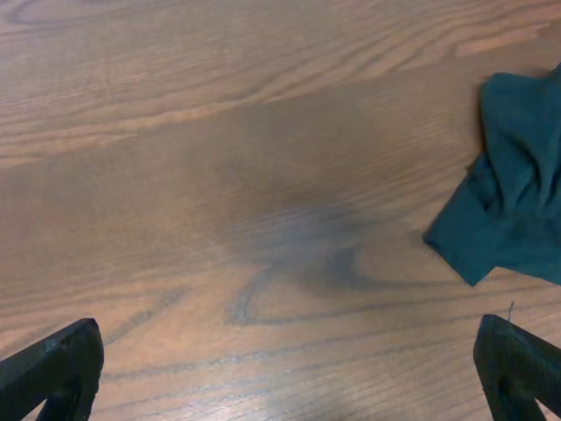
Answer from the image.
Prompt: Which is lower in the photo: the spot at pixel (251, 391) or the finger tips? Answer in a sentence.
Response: In the photo, the spot at pixel (251, 391) appears lower than the finger tips.

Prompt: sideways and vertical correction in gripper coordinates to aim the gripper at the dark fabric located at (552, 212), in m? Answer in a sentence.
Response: The gripper should go 0.207 m to the right and 0.053 m down.

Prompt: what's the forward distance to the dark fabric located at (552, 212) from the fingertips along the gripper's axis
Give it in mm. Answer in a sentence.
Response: The dark fabric located at (552, 212) lies ahead of the gripper tips, along the gripper axis, by 195 mm.

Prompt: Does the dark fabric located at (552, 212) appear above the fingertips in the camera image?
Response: Yes.

